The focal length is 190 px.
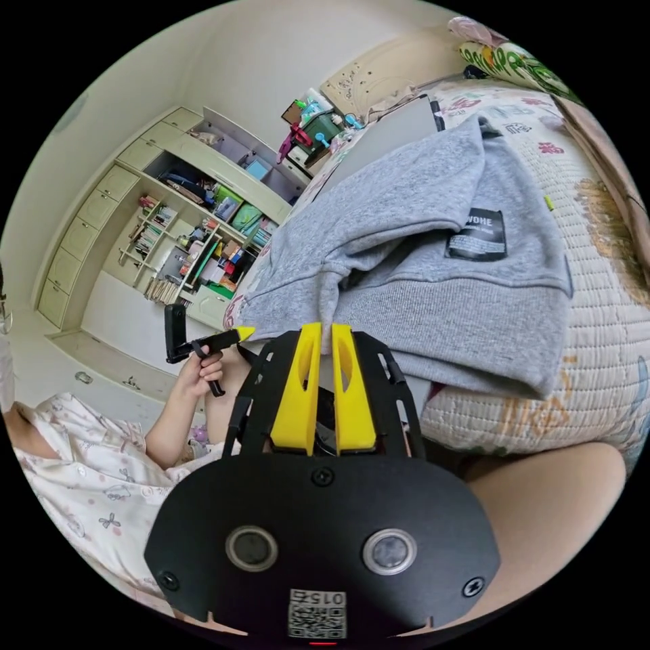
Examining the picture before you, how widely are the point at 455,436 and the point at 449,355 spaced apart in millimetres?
113

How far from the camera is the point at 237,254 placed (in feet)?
9.700

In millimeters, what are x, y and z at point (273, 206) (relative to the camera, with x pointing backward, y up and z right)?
(-3055, 2293, -873)

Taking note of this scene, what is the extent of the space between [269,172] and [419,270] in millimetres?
4281

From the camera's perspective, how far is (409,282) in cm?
19.5

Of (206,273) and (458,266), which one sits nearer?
(458,266)

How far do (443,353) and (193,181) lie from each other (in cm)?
405.8

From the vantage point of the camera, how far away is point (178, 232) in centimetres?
266.0

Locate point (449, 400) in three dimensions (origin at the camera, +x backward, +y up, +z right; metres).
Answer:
(-0.164, -0.071, 0.133)

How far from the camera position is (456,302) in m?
0.151

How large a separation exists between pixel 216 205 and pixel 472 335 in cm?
387.4

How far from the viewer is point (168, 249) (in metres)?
2.606

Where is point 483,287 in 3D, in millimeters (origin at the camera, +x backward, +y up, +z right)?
(-136, 40, 150)

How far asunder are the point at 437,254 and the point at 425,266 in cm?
2.4

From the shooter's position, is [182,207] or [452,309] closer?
[452,309]

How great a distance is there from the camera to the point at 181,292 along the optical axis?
2.511m

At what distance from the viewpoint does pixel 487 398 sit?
0.132m

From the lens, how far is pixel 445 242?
18.7 cm

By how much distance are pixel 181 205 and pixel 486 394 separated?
3974 mm

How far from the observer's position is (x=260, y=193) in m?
2.844
